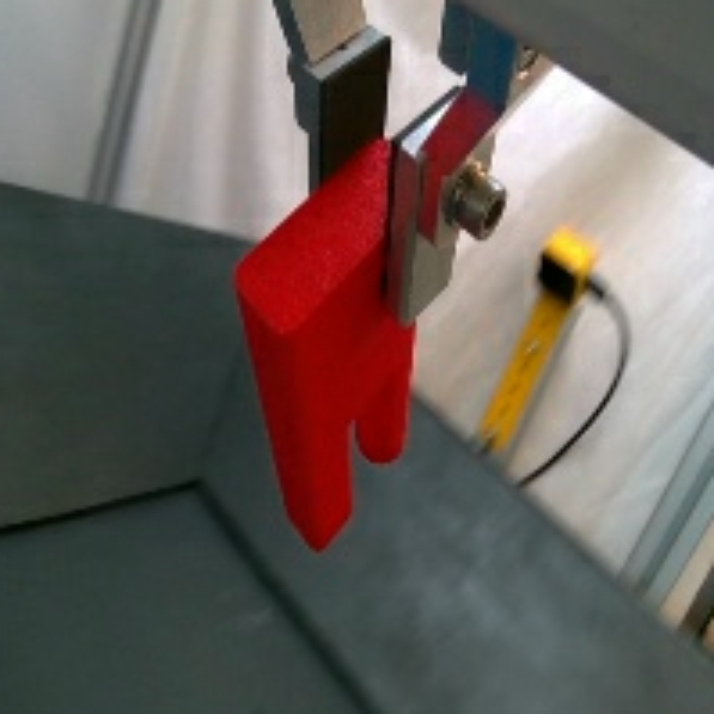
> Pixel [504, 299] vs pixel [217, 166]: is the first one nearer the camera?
Yep.
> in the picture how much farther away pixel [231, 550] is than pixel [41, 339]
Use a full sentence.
The distance from the camera to pixel [231, 550] exceeds that to pixel [41, 339] by 77 mm.
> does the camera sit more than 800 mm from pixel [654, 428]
Nope.
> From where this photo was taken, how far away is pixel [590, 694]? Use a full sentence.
The distance from the camera to pixel [590, 694] is 446 mm.
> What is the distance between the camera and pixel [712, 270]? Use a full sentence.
Relative to the camera, pixel [712, 270] sits at a depth of 535 mm.
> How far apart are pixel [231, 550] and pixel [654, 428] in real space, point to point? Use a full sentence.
The distance from pixel [231, 550] to pixel [654, 428] is 421 mm.
